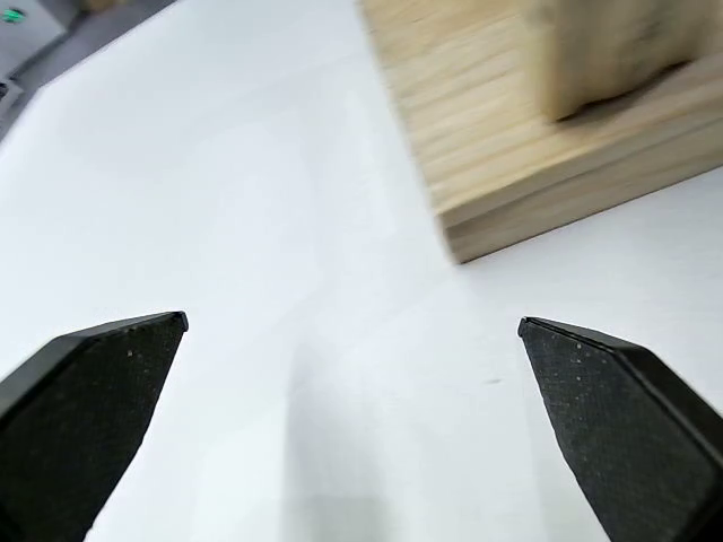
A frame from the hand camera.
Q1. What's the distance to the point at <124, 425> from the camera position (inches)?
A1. roughly 2.9 in

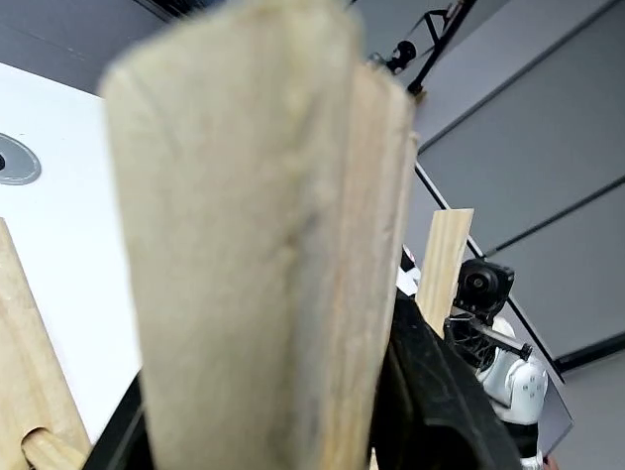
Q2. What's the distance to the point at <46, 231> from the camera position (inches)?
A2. roughly 9.4 in

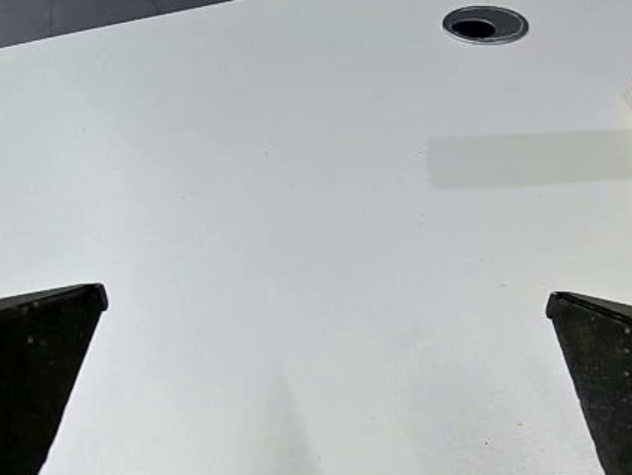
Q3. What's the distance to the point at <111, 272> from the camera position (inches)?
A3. roughly 8.1 in

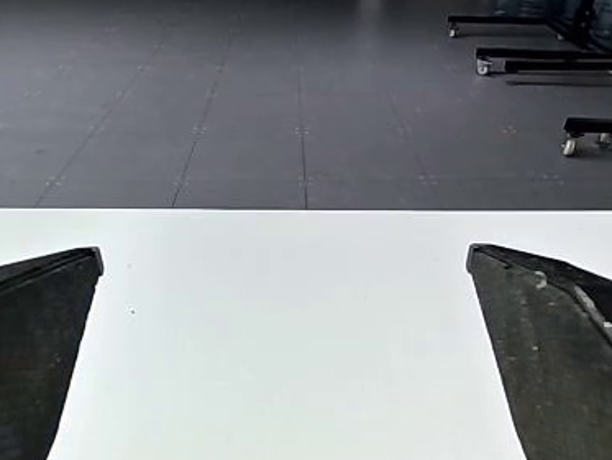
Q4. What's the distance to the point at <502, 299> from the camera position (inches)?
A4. roughly 3.5 in

